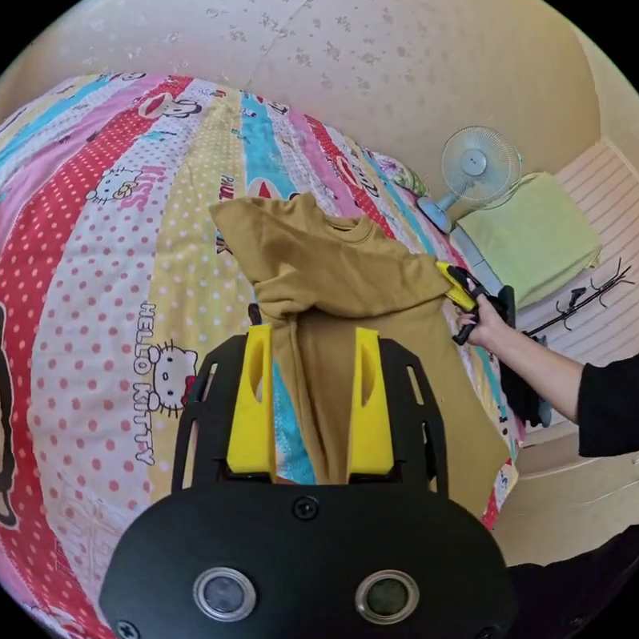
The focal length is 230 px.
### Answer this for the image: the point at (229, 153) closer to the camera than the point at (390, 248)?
yes

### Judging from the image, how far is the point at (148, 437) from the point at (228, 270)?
6.7 inches

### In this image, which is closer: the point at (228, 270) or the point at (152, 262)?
the point at (152, 262)

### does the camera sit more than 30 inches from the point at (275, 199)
no

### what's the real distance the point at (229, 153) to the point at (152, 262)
11.3 inches

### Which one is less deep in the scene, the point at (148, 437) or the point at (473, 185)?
the point at (148, 437)

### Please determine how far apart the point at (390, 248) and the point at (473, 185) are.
34.2 inches

